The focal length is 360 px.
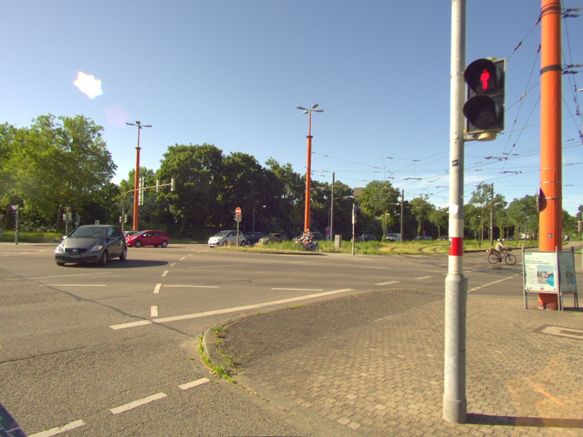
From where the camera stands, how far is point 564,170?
8510 millimetres

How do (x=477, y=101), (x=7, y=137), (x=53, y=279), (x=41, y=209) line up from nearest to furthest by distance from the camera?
(x=477, y=101) → (x=53, y=279) → (x=41, y=209) → (x=7, y=137)

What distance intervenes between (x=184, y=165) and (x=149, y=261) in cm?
3048

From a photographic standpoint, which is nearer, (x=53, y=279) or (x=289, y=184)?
(x=53, y=279)

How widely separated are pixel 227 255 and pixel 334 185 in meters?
51.4

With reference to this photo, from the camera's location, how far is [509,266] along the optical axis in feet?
81.8

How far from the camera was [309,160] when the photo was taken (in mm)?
32556

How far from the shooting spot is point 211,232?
5435 cm

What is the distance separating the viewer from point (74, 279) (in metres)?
10.9

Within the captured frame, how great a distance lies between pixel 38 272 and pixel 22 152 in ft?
148

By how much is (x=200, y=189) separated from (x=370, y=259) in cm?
2817

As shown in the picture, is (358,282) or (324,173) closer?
(358,282)

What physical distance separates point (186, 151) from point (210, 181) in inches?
292

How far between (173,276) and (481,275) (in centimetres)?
1350

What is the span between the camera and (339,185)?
72.2 metres

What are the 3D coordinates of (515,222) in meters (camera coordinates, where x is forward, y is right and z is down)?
(59.87, 35.44, 0.60)

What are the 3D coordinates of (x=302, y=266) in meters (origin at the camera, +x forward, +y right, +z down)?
(18.13, 0.51, 2.30)

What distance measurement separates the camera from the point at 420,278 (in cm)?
1457

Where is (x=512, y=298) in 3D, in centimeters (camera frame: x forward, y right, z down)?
(1036, 605, 213)

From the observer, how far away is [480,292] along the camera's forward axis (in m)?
11.2

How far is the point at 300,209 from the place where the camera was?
216ft

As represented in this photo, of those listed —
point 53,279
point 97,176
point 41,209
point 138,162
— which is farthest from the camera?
point 97,176
